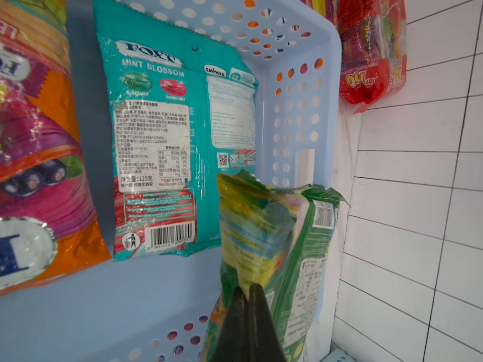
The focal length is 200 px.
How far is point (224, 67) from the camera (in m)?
0.179
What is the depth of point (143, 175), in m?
0.141
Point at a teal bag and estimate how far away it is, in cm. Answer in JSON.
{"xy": [182, 84], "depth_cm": 15.4}
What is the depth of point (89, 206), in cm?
12.5
